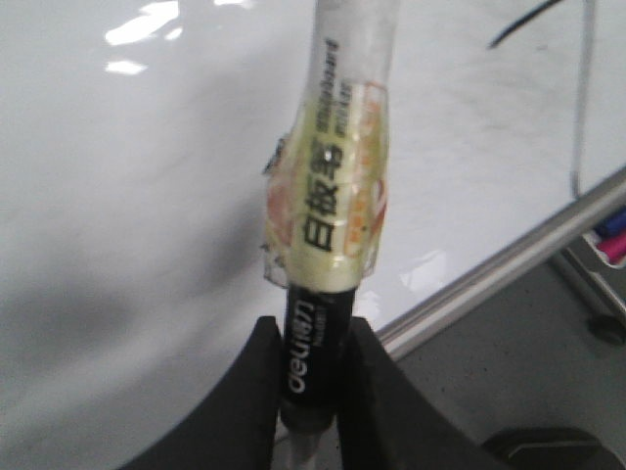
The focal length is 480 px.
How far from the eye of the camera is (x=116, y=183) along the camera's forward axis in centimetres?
14.6

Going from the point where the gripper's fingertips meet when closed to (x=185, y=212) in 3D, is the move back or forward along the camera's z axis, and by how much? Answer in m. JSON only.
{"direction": "forward", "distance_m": 0.043}

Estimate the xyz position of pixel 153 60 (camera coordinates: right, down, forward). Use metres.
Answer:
(-0.046, -0.044, 0.138)

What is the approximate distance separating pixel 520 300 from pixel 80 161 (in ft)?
3.637

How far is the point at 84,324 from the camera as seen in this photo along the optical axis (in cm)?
15.9

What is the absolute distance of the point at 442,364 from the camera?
104.0cm

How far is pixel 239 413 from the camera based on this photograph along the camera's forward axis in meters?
0.074

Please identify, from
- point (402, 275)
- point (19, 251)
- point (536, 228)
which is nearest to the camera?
point (19, 251)

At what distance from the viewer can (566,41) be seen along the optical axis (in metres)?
0.201

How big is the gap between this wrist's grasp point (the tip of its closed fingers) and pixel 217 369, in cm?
8.7

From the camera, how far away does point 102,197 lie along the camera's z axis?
0.146 meters

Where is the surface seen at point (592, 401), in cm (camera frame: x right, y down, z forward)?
(57.7, 38.6, 100.9)

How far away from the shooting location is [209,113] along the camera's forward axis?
0.492ft

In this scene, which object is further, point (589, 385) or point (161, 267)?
point (589, 385)

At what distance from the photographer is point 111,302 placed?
0.525ft

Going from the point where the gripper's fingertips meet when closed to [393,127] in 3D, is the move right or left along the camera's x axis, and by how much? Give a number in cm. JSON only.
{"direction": "right", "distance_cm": 3.0}

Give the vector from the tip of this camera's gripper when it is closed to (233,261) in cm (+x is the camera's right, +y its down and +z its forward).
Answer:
(-2.9, -1.6, 5.7)

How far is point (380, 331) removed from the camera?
22.1cm

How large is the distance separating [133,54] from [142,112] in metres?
0.016

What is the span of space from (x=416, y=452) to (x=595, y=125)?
0.213m

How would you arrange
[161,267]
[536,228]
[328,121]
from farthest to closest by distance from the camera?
[536,228] > [161,267] > [328,121]

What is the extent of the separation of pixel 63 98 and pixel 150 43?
0.028 meters

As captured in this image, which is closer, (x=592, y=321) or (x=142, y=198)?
(x=142, y=198)

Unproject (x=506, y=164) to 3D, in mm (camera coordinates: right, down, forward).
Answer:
(84, -23, 213)

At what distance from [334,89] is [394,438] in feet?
0.187

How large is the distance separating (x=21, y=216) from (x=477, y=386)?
1048 millimetres

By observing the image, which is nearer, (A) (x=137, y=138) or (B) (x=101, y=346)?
(A) (x=137, y=138)
